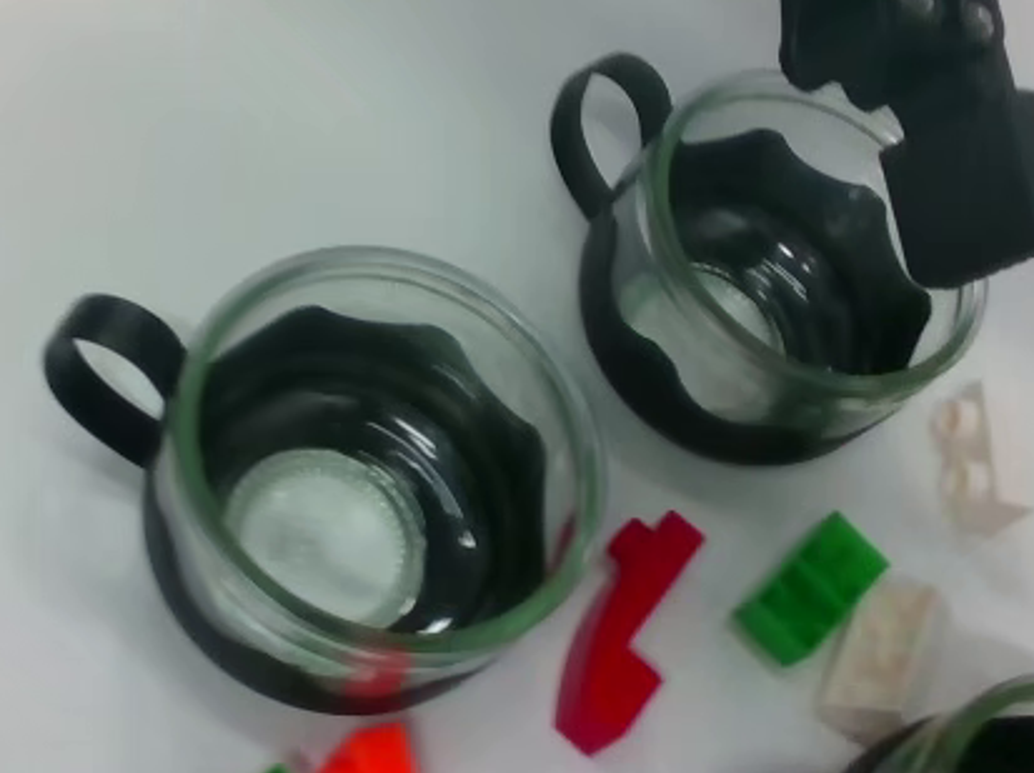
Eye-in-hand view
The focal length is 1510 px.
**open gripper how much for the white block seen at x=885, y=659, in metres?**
0.021

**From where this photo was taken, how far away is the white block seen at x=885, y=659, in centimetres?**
31.6

